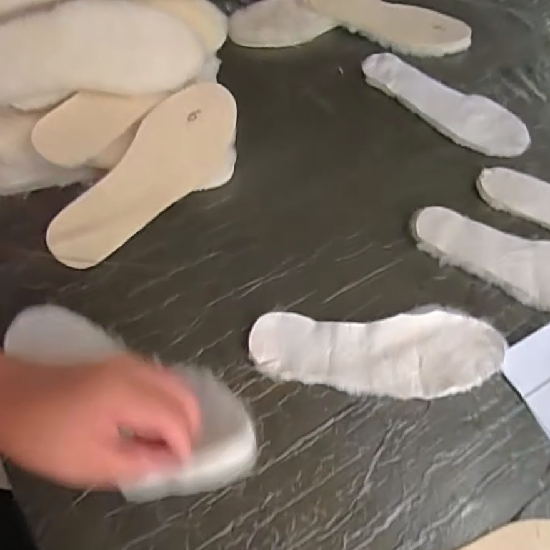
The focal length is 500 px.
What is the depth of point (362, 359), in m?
0.528
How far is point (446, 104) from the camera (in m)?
0.749
